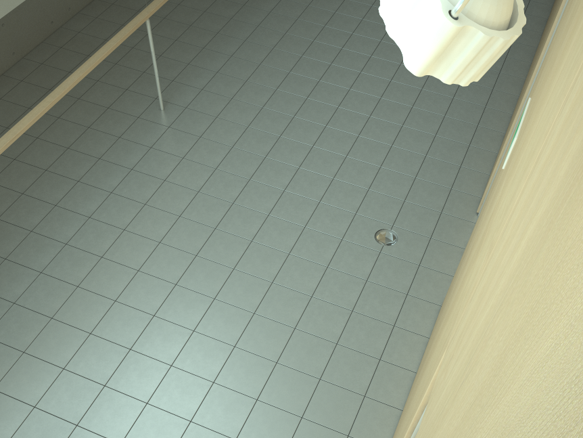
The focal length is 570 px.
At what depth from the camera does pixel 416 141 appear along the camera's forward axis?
5679 millimetres

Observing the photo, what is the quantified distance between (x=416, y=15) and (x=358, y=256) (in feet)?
13.6

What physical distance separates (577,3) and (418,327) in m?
2.60

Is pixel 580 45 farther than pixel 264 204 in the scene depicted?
No

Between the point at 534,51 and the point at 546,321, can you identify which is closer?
the point at 546,321

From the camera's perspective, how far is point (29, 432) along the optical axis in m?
3.40

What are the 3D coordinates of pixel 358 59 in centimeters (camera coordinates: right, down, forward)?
(69, -157, 661)

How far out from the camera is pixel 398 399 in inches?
145

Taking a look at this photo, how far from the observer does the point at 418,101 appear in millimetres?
6134

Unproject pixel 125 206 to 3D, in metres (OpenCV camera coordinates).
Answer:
(-1.36, -0.09, 4.92)

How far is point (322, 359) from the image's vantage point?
3888 millimetres

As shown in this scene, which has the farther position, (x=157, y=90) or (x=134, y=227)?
(x=157, y=90)

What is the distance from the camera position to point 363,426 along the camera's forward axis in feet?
11.6

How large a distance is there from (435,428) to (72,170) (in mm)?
4825

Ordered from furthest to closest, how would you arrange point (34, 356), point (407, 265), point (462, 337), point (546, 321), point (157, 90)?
point (157, 90) > point (407, 265) > point (34, 356) > point (462, 337) > point (546, 321)

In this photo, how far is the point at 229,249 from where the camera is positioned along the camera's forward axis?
15.1 feet

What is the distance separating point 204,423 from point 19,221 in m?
2.39

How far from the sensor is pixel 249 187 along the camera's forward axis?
5.14 m

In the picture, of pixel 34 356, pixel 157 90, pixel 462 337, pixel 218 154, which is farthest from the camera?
pixel 157 90

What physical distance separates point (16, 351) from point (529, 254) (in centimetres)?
392

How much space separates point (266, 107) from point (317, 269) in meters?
2.07

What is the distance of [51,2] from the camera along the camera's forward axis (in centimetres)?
666

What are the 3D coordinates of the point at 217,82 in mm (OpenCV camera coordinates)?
(-727, -1274, 6220)
